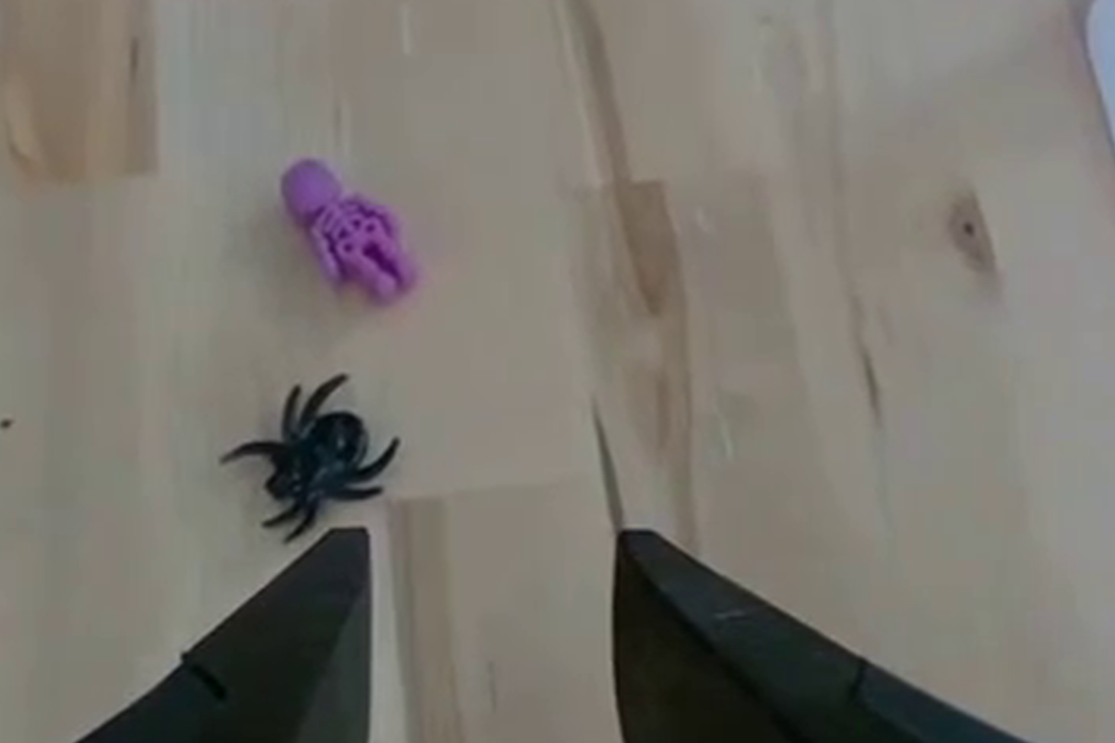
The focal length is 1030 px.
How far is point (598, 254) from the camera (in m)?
0.22
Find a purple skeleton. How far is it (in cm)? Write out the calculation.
Location: (352, 229)
Endpoints: (308, 160), (391, 302)
Size in pixels = √((391 - 308)² + (302 - 160)²) = 164 px
Real size ≈ 3.5 cm
Depth = focal length · real size / size in pixels = 1030 · 3.5 / 164 = 22.0 cm
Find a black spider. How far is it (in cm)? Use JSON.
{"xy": [304, 460], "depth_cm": 20.5}
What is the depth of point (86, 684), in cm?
19.6
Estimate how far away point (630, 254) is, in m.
0.22
